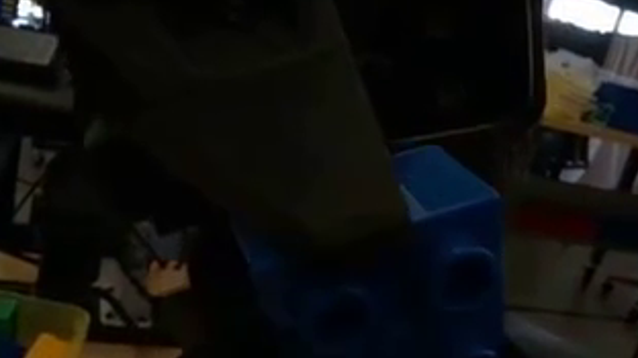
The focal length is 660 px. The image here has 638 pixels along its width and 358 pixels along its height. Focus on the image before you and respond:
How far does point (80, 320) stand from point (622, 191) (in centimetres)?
352.5

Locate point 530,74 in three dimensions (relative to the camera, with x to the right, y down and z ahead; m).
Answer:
(0.055, -0.027, 0.175)

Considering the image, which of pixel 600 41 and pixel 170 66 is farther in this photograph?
pixel 600 41

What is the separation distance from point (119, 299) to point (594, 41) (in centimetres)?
364.4

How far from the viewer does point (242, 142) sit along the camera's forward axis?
88 mm

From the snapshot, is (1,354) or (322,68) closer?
(322,68)

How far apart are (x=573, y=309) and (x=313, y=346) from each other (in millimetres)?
3793

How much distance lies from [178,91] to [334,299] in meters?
0.04

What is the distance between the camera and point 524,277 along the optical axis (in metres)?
3.83

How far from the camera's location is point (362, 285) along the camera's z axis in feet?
0.26

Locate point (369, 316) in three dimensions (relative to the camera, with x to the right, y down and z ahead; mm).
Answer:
(6, 17, 80)

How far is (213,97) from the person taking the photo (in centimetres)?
9.3

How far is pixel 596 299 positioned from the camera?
149.30 inches

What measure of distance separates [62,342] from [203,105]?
50.0 cm

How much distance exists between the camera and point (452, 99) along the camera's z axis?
0.18 metres

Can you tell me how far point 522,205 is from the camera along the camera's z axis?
10.877 feet

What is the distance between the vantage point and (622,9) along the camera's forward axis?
4758mm

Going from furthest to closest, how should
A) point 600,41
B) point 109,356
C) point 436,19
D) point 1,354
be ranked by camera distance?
point 600,41, point 109,356, point 1,354, point 436,19

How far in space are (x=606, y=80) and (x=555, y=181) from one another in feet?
1.83

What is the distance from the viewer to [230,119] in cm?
9.0

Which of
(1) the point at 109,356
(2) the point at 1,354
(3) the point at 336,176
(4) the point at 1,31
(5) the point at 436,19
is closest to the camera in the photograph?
(3) the point at 336,176

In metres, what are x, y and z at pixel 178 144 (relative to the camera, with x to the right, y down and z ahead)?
(-0.020, -0.005, 0.095)

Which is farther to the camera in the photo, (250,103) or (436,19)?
(436,19)
